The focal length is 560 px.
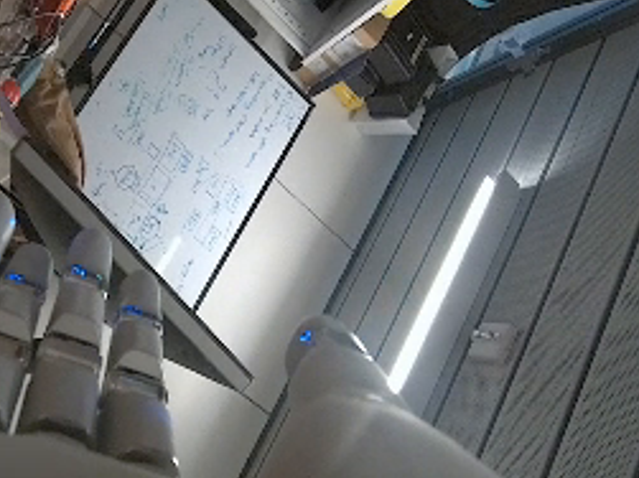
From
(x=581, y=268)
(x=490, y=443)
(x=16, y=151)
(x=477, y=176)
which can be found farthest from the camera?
(x=477, y=176)

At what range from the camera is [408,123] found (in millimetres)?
2942

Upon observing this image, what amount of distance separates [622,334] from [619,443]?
0.312m

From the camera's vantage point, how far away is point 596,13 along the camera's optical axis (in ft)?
8.807

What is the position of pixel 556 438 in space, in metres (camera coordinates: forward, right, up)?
(1.712, 0.608, -0.510)

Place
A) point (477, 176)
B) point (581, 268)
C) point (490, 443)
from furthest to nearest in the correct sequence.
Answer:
1. point (477, 176)
2. point (581, 268)
3. point (490, 443)

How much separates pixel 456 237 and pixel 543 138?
22.29 inches

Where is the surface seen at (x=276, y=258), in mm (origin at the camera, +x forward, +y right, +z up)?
(2700, -221, -87)

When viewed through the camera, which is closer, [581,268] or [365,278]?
[581,268]

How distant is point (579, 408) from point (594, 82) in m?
1.341

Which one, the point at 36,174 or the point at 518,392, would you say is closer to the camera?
the point at 36,174

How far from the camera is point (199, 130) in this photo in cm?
225.4

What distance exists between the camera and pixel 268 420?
8.469 ft

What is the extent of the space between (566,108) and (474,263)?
0.735m

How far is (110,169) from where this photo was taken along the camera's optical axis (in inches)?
79.40

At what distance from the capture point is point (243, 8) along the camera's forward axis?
255.4cm

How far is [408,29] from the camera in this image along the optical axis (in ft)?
8.927

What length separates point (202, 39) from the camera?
2311 millimetres

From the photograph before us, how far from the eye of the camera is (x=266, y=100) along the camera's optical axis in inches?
96.32

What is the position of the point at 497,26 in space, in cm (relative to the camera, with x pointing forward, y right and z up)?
(268.1, 67.0, 78.6)

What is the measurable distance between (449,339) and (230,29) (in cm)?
141.2

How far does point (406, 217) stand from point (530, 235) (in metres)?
0.713

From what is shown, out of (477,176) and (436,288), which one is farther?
(477,176)
